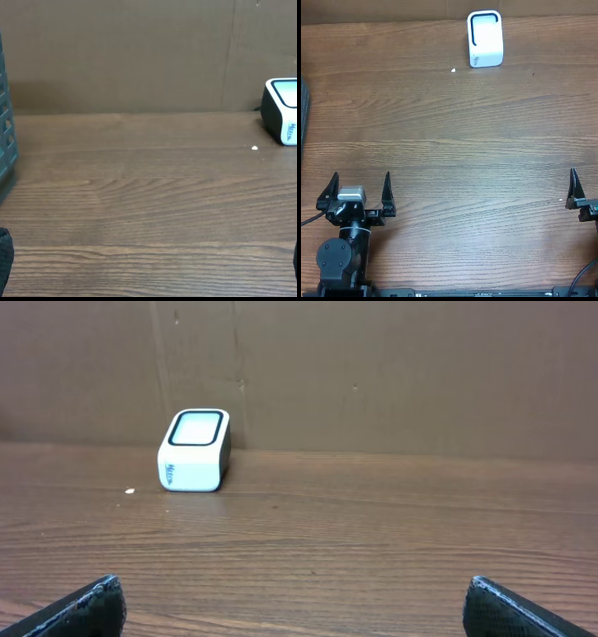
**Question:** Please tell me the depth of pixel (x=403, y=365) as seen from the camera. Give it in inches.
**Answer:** Roughly 22.1 inches.

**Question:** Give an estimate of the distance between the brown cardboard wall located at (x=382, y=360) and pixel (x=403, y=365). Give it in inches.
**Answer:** Roughly 1.3 inches.

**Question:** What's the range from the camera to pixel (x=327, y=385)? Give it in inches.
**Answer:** 23.2 inches or so.

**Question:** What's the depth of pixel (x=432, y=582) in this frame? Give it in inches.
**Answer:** Approximately 13.5 inches.

